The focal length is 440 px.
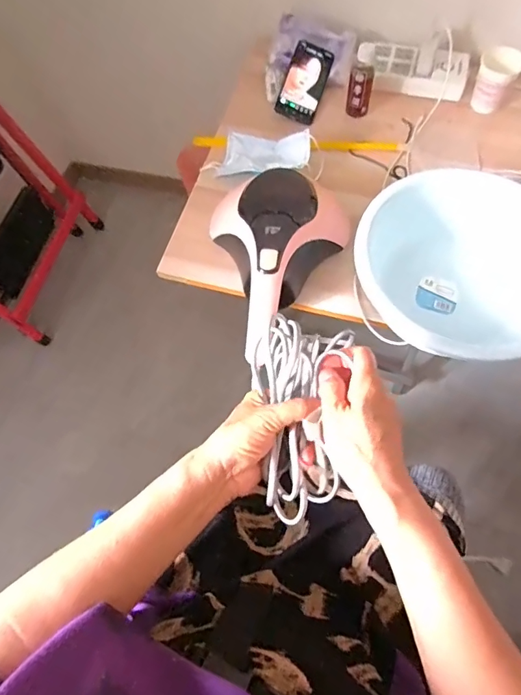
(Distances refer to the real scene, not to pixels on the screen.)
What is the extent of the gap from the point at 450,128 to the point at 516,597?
1.162m

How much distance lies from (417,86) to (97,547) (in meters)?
0.923

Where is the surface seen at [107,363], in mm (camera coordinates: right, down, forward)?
(-440, 46, 1272)

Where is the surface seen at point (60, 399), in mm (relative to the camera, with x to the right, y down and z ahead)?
(-558, 146, 1233)

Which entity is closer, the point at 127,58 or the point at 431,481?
the point at 431,481

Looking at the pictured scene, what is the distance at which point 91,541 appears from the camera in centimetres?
34.2

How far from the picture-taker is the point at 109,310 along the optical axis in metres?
1.328

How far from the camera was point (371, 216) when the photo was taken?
0.605 m

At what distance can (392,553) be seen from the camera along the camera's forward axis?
311 millimetres

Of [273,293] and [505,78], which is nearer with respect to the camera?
[273,293]

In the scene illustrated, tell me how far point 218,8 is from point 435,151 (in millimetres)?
831

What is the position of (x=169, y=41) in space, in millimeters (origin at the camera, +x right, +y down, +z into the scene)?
(-256, -856, 1236)

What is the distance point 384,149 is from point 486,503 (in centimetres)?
87.6

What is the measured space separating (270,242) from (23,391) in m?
0.969

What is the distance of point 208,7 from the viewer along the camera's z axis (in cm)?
118.7

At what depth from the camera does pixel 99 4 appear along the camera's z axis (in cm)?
109.0

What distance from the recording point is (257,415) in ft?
1.269

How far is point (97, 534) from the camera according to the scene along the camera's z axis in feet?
1.136

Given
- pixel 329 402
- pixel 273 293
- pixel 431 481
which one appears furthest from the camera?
pixel 431 481

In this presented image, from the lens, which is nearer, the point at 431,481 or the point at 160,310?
the point at 431,481

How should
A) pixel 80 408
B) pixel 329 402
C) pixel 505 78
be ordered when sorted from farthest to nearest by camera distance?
pixel 80 408
pixel 505 78
pixel 329 402

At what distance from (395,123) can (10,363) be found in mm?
1153

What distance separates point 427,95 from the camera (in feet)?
2.745
